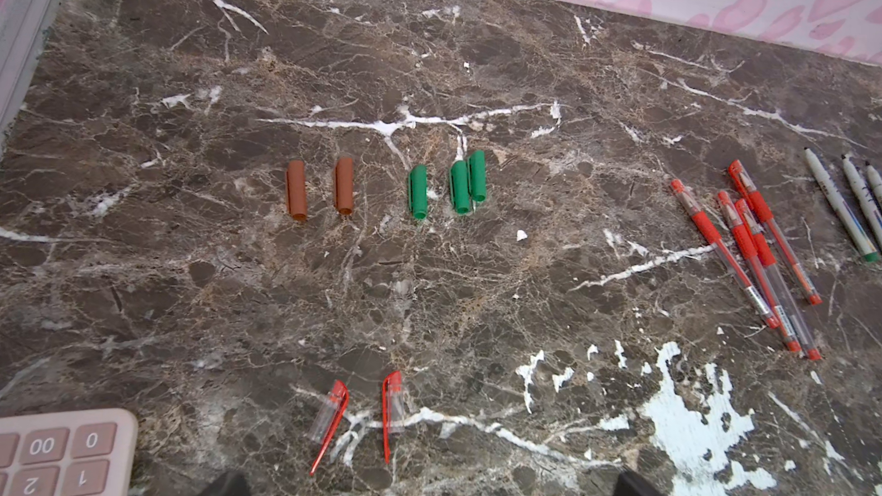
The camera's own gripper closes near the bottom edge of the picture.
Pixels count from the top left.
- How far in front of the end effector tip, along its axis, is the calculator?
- 61 mm
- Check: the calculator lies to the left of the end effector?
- Yep
